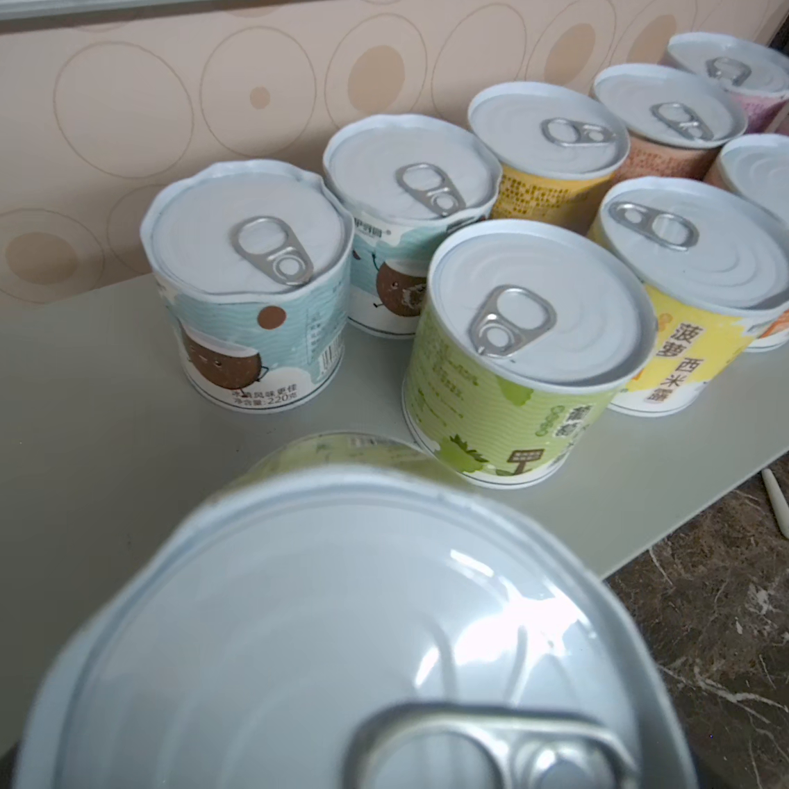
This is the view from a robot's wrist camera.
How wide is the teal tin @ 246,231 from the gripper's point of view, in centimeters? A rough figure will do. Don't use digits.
six centimetres
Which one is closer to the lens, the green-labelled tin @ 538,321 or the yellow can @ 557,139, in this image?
the green-labelled tin
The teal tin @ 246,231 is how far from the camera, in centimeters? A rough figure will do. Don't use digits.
seventeen centimetres
